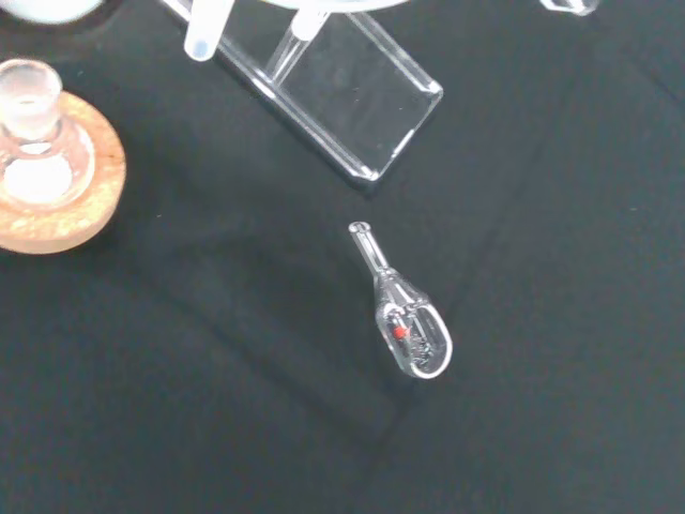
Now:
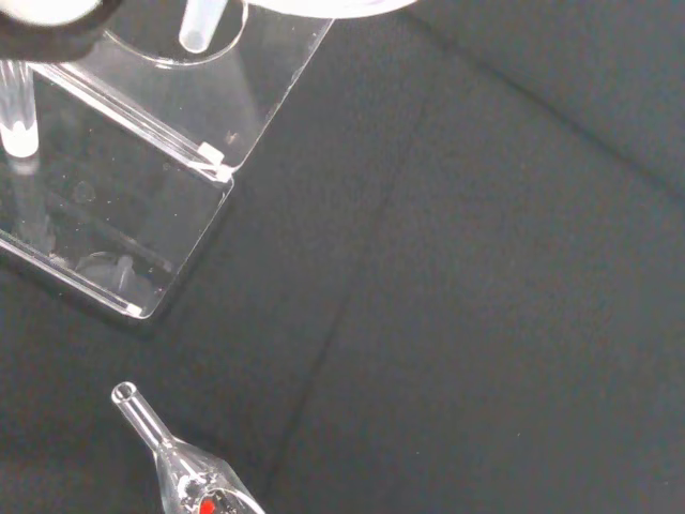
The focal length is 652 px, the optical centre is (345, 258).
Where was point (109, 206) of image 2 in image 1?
[355, 92]
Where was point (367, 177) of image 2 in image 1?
[534, 117]
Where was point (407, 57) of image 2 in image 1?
[572, 32]
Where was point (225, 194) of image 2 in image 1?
[434, 101]
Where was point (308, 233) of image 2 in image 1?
[488, 149]
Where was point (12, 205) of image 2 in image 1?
[293, 74]
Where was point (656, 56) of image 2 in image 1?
out of view
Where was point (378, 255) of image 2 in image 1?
[536, 179]
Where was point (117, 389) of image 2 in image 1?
[353, 225]
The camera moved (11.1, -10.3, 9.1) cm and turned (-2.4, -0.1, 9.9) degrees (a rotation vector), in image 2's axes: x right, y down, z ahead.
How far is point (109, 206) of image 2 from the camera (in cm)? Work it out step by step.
Same point in image 1: (355, 92)
Lens distortion: small
With the camera's turn undone = (355, 92) rotated by (2.4, 0.1, -9.9) degrees = (325, 63)
Parallax in x = 325 - 109 = 216 px
Pixels from centre = 325 - 345 = -20 px
Depth = (focal length * move right - pixels from centre * move ahead) / parallax = (652 * 11.1 - (-20) * 9.1) / 216 = (7237.2 - (-182)) / 216 = 7419.2 / 216 = 34.3 cm
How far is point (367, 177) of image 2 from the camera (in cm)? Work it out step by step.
Same point in image 1: (534, 117)
Lens distortion: small
With the camera's turn undone = (534, 117) rotated by (2.4, 0.1, -9.9) degrees = (508, 57)
Parallax in x = 508 - 367 = 141 px
Pixels from centre = 508 - 345 = 163 px
Depth = (focal length * move right - pixels from centre * move ahead) / parallax = (652 * 11.1 - 163 * 9.1) / 141 = (7237.2 - 1483.3) / 141 = 5753.9 / 141 = 40.8 cm
